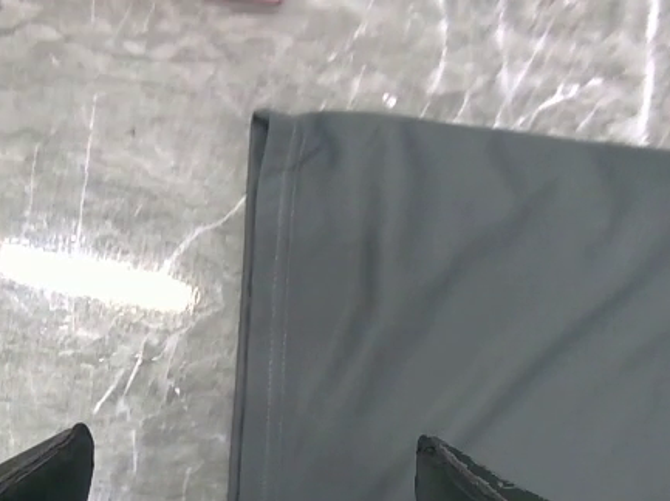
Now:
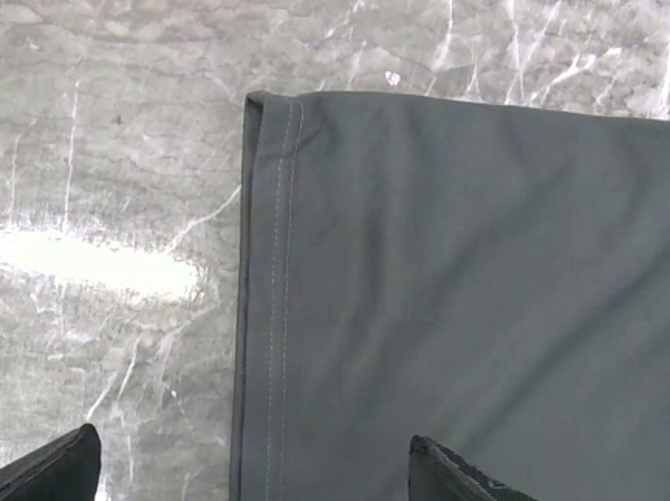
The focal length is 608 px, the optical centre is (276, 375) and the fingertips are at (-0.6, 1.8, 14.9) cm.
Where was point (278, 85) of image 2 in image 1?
[282, 104]
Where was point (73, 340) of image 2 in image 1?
[83, 338]
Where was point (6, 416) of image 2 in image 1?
[17, 408]
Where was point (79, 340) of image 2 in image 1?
[89, 338]
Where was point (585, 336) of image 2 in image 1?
[571, 343]
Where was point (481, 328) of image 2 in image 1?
[472, 335]
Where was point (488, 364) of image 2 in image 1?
[478, 368]
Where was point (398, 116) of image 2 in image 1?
[394, 136]
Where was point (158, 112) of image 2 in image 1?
[170, 125]
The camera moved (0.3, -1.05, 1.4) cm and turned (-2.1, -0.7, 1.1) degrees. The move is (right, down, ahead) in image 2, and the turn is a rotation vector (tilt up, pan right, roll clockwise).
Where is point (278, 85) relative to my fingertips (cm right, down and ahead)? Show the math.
In image 1: (282, 104)
Lens distortion: small
With the camera's turn undone = (282, 104) rotated by (2.1, 0.7, -1.1) degrees = (284, 77)
Disparity in y = 77 - 85 = -8 px, too small to triangulate
Depth by eye: about 27.4 cm
Right of the camera = (x - centre x) * depth / focal length = (278 - 276) * 27.4 / 608 = 0.1 cm
Down from the camera = (y - centre y) * depth / focal length = (85 - 375) * 27.4 / 608 = -13.1 cm
From the fingertips = (right, down, depth) - fingertips = (0.1, -13.1, 27.4) - (-0.6, 1.8, 14.9) = (0.7, -14.9, 12.5) cm
Would the fingertips close on that exact spot? no
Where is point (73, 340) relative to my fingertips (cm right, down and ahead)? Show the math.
In image 1: (83, 338)
Lens distortion: small
With the camera's turn undone = (83, 338) rotated by (2.1, 0.7, -1.1) degrees = (90, 319)
Disparity in y = 319 - 340 = -21 px
Pixels from centre = 319 - 375 = -56 px
Depth = (focal length * move down - pixels from centre * move ahead) / disparity = (608 * (-1.05) - (-56) * 1.4) / (-21) = (-638.4 - (-78.4)) / (-21) = -560 / (-21) = 26.7 cm
Right of the camera = (x - centre x) * depth / focal length = (73 - 276) * 26.7 / 608 = -8.9 cm
Down from the camera = (y - centre y) * depth / focal length = (340 - 375) * 26.7 / 608 = -1.5 cm
From the fingertips = (right, down, depth) - fingertips = (-8.9, -1.5, 26.7) - (-0.6, 1.8, 14.9) = (-8.3, -3.3, 11.8) cm
Would the fingertips close on that exact spot? no
